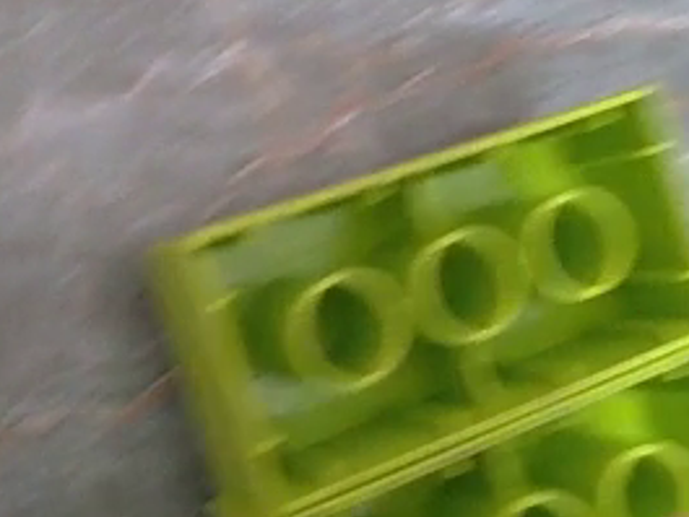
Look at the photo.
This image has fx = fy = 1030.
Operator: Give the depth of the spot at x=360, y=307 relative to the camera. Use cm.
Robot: 12.0 centimetres
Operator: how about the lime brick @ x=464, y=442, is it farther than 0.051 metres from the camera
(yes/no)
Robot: yes
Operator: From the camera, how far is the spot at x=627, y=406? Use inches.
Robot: 5.4 inches
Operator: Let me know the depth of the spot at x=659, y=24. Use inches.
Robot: 6.5 inches
